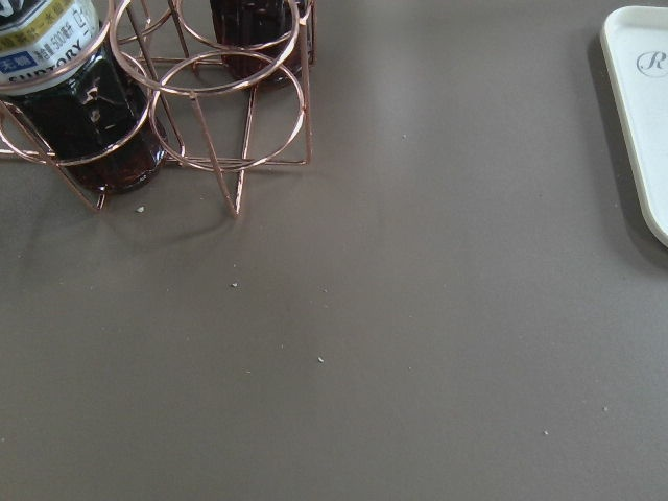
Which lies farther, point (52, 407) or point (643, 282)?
point (643, 282)

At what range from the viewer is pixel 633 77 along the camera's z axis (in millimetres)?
371

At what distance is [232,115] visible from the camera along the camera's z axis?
0.349 m

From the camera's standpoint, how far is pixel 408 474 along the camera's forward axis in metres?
0.256

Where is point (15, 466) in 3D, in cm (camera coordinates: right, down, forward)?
(-16.7, 11.2, 25.3)

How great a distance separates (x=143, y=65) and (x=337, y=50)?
0.483 feet

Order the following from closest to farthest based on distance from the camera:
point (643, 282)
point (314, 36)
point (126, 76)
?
point (126, 76)
point (643, 282)
point (314, 36)

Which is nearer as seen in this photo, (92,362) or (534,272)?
(92,362)

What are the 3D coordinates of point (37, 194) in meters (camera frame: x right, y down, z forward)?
(-0.195, -0.039, 0.318)

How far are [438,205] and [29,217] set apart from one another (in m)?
0.265

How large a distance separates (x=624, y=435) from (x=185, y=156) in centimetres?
31.8

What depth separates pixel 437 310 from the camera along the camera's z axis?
0.293 m

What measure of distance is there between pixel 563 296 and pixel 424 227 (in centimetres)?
9.5

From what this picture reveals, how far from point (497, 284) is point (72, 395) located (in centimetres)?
25.5

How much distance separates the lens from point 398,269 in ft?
0.995

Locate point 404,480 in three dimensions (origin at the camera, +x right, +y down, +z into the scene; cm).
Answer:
(3.7, 11.9, 25.5)

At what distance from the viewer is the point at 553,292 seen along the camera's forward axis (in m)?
0.299

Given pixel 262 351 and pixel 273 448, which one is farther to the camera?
pixel 262 351

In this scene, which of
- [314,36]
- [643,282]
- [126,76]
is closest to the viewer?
[126,76]

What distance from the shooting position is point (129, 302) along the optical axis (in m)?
0.290

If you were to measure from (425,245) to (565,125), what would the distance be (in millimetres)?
146

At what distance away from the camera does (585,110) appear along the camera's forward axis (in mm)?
358

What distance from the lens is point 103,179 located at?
296mm
